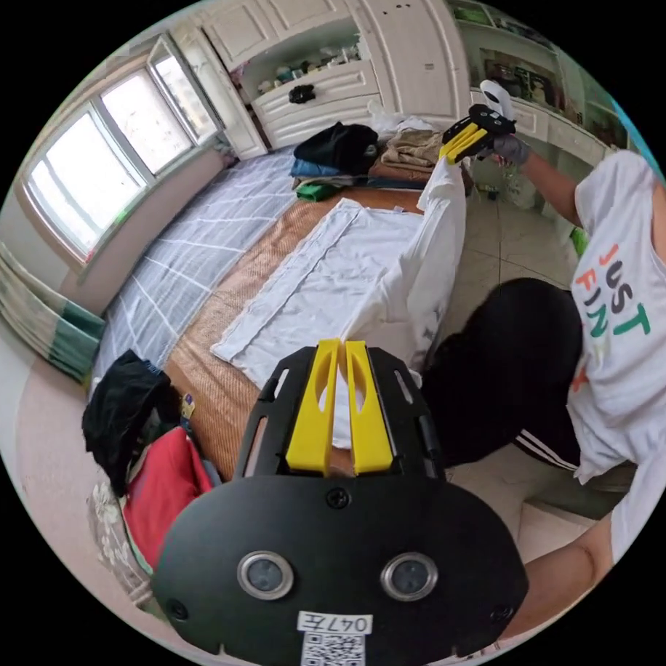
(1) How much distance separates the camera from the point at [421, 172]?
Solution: I'd say 3.2 ft.
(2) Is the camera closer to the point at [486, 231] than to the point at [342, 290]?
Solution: no
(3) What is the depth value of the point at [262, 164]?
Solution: The camera is 7.9 ft from the point at [262, 164].
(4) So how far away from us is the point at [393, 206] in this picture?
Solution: Depth: 3.6 ft.
